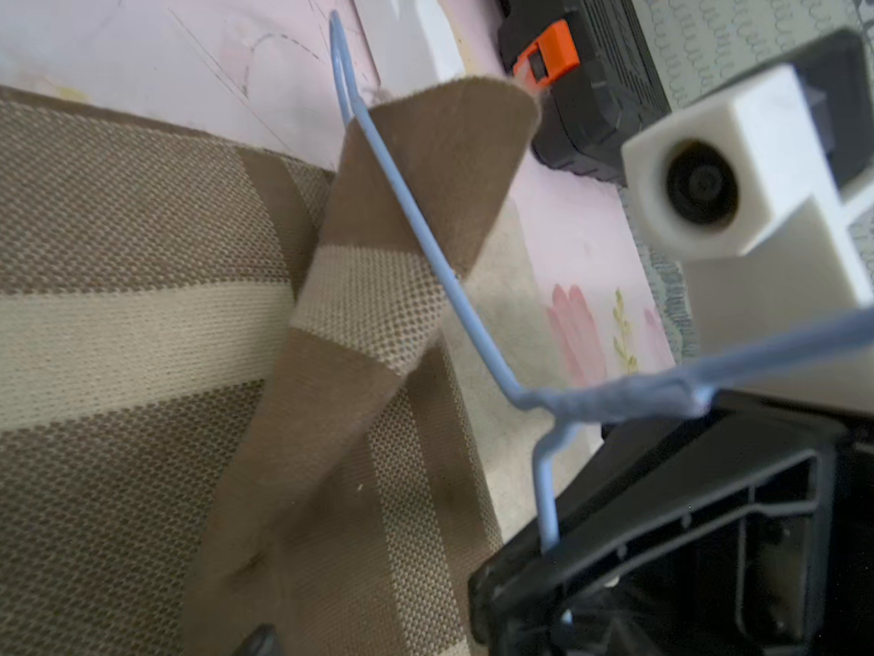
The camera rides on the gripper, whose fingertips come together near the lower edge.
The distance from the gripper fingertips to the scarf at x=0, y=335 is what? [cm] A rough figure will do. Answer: Roughly 12 centimeters.
